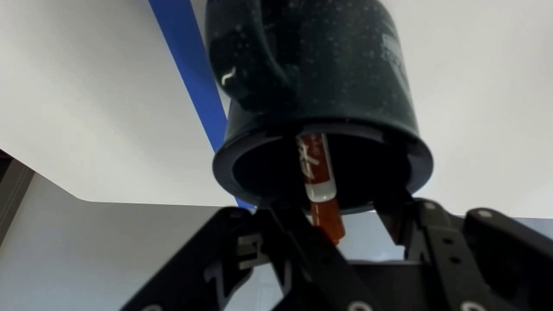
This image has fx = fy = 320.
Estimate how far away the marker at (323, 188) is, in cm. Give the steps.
Actual span ≈ 1.6 cm
Endpoints: (306, 192), (335, 187)
Span in the image = √((335 − 306)² + (192 − 187)²) = 29 px
Depth = focal length × actual span ÷ span in the image = 320 × 1.6 ÷ 29 = 17.7 cm
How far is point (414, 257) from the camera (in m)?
0.11
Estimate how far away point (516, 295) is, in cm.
10.7
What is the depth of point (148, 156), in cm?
33.5
